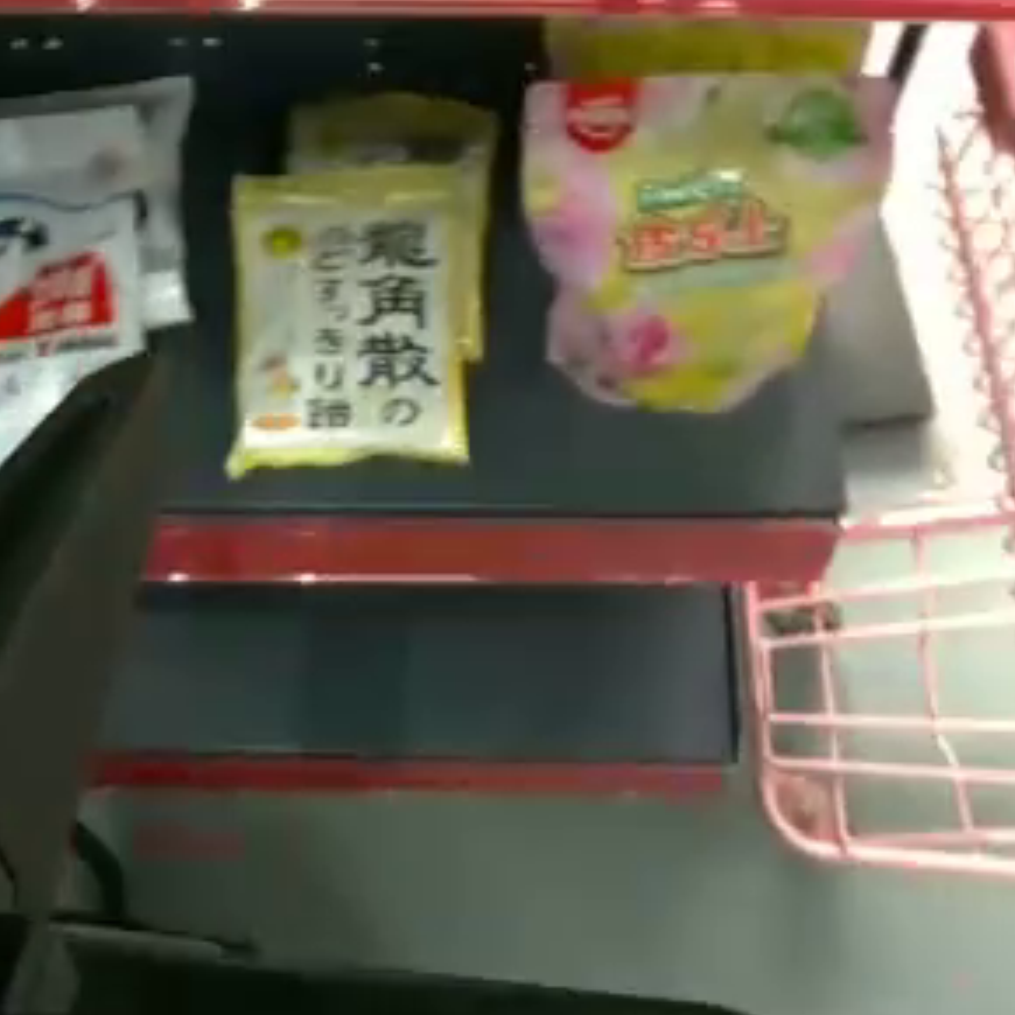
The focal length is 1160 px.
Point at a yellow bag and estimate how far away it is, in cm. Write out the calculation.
Position in the image: (351, 358)
Opposite edges: (239, 320), (453, 320)
Size in pixels = 453 - 239 = 214 px
Actual size: about 11.9 cm
Depth = focal length * actual size / size in pixels = 1160 * 11.9 / 214 = 64.5 cm
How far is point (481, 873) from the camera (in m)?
1.009
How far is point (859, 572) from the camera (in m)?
1.080
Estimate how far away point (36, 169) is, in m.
0.665
